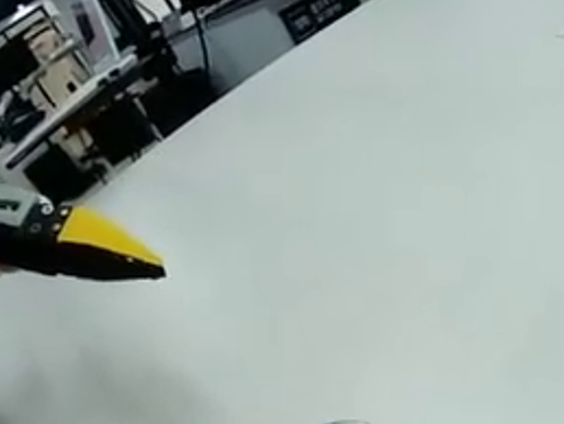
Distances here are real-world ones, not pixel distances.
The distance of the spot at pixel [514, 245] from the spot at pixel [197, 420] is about 16.8 cm.
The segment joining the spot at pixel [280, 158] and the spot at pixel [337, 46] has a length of 28.7 cm.
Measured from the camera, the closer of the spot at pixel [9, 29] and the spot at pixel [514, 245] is the spot at pixel [514, 245].
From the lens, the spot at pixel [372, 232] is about 25.6 cm away.
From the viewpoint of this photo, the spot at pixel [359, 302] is 21.6 cm away.
